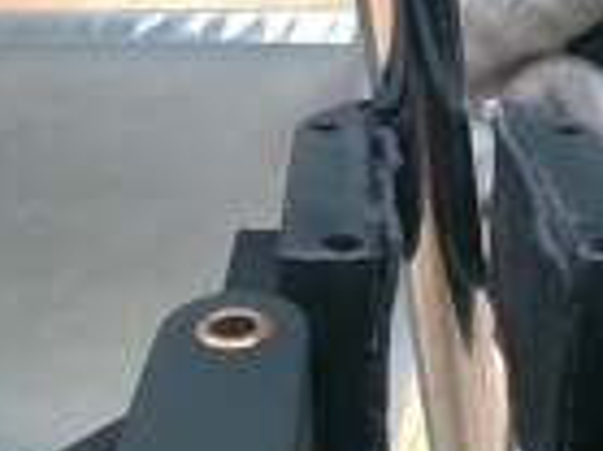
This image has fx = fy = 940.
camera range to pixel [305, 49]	37.9 cm
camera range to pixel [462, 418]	10.6 cm
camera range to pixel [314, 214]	8.1 cm
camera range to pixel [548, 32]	25.9 cm
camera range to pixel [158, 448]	6.0 cm
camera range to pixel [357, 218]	8.0 cm
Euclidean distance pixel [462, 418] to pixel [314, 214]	3.7 cm
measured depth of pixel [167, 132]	33.8 cm
